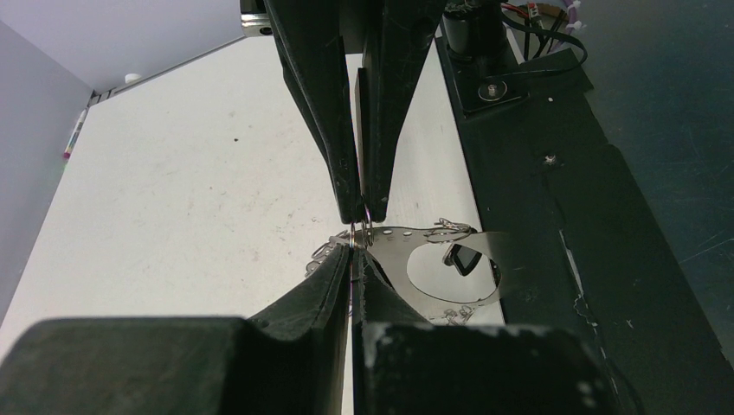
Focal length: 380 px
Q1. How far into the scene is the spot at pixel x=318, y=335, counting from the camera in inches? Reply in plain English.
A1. Around 2.7 in.

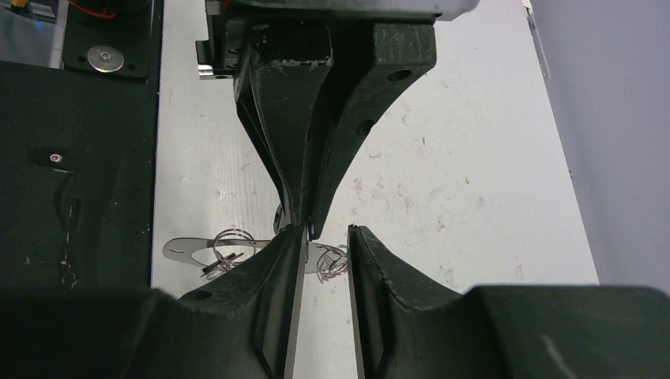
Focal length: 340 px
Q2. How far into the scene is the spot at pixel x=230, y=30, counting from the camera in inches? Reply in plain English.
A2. Around 3.6 in.

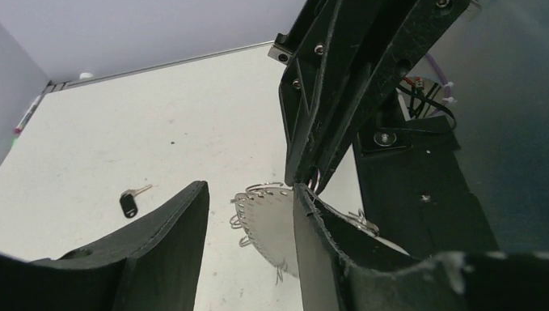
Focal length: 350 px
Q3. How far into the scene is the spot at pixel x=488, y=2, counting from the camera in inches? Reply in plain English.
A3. Around 26.0 in.

